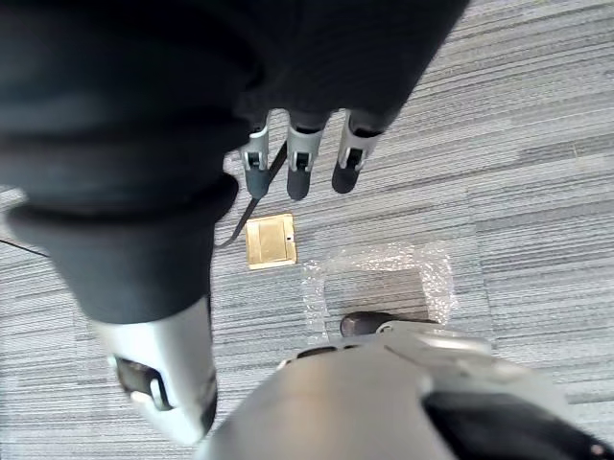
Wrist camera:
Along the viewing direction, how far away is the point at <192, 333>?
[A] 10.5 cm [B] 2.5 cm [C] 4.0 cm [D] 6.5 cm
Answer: D
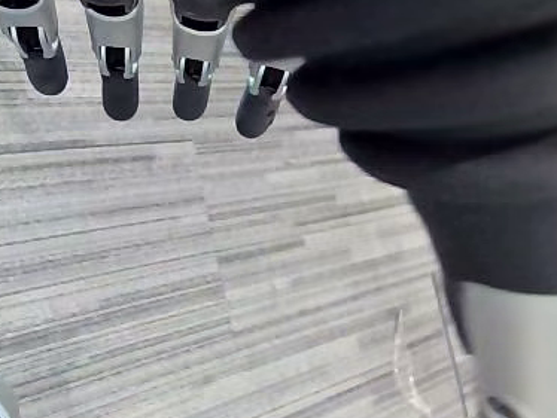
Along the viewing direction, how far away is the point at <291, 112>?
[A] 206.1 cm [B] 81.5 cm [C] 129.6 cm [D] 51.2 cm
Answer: B
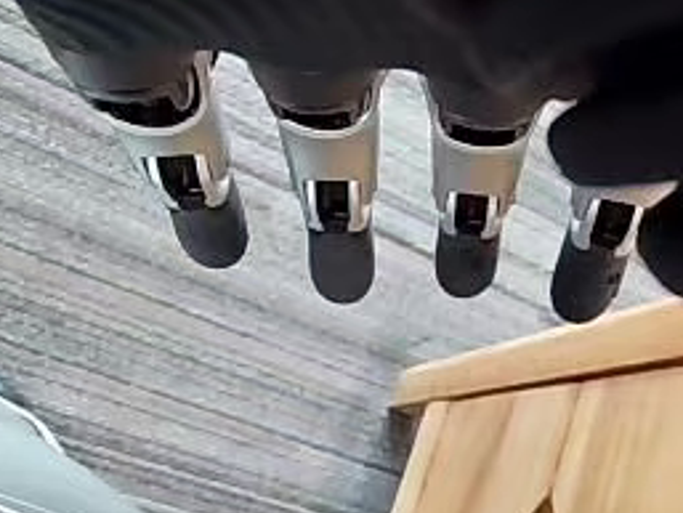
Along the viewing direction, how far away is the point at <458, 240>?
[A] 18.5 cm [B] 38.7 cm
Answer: A
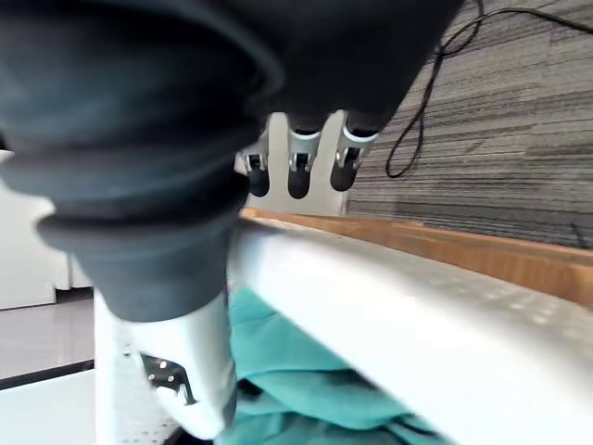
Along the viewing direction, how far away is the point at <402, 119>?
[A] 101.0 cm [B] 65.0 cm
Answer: B
